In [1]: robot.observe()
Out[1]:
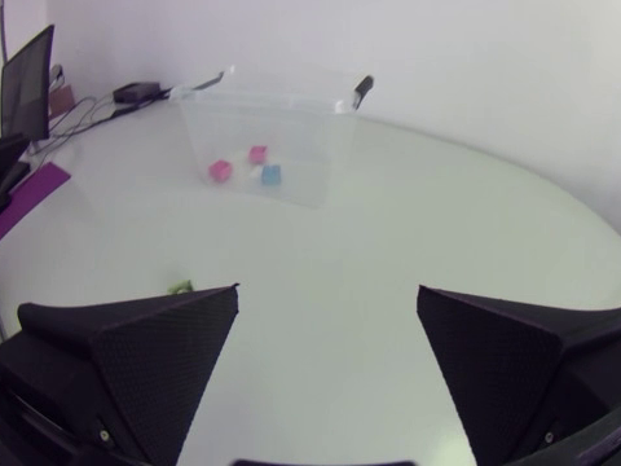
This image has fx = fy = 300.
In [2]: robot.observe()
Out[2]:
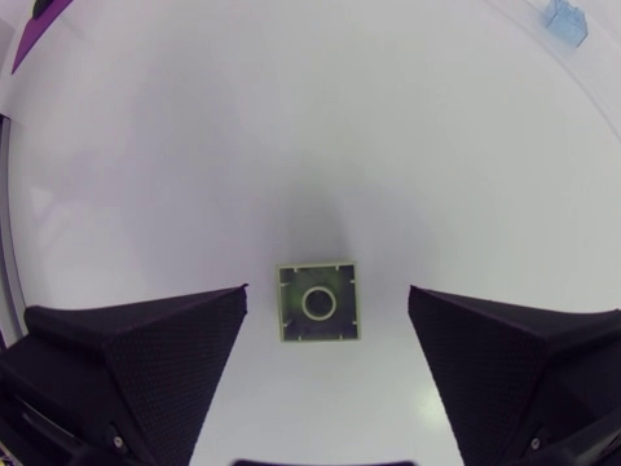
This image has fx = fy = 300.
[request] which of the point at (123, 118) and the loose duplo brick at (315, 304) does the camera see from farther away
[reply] The point at (123, 118), I'd say.
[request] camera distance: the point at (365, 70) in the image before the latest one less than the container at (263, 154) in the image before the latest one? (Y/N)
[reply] N
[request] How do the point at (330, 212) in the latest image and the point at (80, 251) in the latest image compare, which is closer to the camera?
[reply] The point at (330, 212) in the latest image is in front.
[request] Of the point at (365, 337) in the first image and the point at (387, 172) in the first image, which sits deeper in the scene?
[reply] The point at (387, 172) in the first image lies farther out.
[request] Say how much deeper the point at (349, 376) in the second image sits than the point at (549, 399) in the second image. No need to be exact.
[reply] The gap is 9 centimeters.
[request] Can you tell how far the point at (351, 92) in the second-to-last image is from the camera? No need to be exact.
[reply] It's 33 centimeters away.
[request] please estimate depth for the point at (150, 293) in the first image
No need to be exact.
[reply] I'd estimate 33 centimeters.
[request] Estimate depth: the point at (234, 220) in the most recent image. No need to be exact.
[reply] About 14 centimeters.
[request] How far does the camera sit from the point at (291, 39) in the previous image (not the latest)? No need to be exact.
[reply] It's about 68 centimeters away.
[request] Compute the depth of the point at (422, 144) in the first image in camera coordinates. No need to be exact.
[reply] Approximately 63 centimeters.
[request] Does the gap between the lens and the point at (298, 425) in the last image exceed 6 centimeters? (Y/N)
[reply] Y
